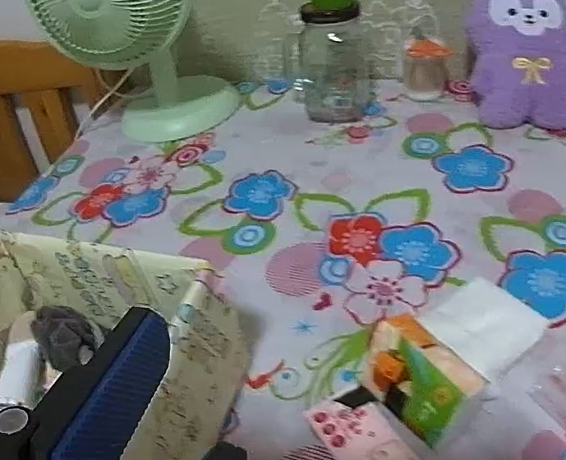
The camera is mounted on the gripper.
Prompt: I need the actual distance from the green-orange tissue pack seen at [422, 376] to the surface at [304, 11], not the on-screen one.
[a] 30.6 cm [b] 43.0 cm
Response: b

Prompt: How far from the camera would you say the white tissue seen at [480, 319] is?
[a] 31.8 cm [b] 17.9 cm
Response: a

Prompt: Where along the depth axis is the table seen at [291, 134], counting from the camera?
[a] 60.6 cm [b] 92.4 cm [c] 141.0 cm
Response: a

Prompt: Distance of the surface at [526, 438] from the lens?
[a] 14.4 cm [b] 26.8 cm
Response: b

